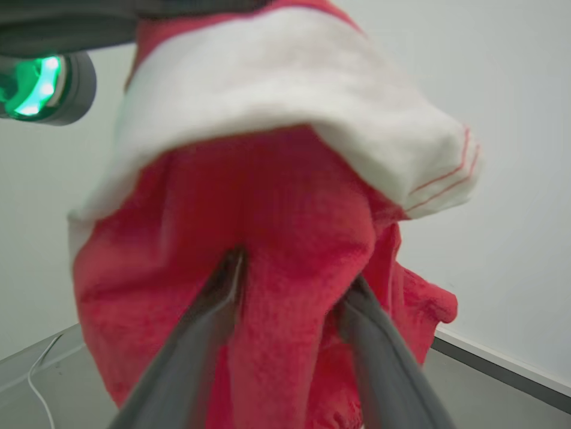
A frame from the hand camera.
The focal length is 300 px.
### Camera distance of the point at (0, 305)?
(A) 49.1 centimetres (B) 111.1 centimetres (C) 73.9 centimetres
(A)

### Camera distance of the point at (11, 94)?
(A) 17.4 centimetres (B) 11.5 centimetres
(B)

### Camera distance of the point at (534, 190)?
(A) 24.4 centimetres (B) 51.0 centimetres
(B)

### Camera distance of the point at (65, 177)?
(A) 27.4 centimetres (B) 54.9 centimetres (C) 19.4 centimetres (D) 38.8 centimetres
(B)

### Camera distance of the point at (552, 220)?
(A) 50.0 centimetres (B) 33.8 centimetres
(A)

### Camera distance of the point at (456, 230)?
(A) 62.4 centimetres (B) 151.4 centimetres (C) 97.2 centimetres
(A)

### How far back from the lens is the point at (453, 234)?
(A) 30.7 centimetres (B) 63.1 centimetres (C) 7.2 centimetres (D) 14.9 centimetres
(B)

